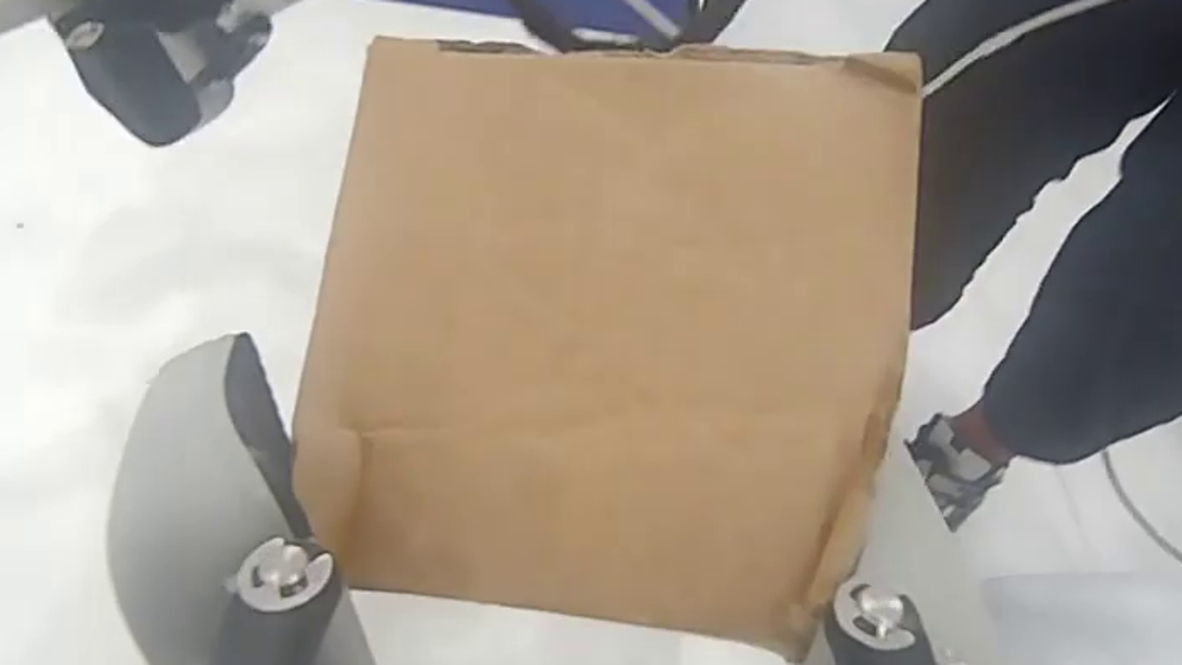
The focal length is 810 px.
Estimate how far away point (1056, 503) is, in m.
1.259
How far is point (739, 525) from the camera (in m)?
0.101
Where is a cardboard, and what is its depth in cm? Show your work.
Location: (607, 357)
Edges: (325, 272), (902, 365)
Apparent size = √((902 - 325)² + (365 - 272)²) = 584 px
Real size ≈ 8.0 cm
Depth = focal length · real size / apparent size = 810 · 8.0 / 584 = 11.1 cm
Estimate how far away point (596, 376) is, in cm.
10.7
